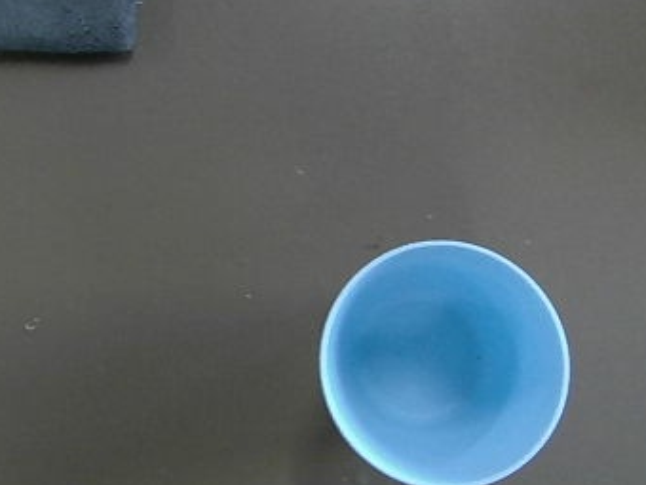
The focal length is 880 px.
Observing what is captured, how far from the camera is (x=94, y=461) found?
0.335 m

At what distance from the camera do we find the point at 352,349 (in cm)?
33.1

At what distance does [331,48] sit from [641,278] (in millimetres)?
151

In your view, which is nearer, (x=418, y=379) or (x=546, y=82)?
(x=418, y=379)

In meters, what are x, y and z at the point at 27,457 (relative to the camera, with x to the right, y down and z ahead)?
(-0.113, 0.082, 0.335)

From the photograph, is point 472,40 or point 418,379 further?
point 472,40

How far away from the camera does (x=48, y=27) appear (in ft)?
1.135

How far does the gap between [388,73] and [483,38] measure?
41mm

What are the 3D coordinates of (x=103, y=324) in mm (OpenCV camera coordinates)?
(-85, 32, 340)

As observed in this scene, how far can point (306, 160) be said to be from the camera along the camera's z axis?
349 mm

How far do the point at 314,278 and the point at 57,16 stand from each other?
0.484 ft

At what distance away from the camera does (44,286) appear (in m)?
0.341

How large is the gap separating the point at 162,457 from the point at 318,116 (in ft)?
0.478

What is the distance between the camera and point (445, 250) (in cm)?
28.5

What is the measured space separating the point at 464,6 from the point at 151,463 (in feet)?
0.718

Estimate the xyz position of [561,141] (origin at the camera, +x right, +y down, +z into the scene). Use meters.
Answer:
(0.094, -0.040, 0.352)

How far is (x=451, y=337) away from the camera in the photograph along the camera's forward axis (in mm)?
332

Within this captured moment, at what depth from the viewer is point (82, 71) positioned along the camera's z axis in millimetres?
350

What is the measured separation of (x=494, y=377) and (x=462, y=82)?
11.7cm

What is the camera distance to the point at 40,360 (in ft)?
1.109
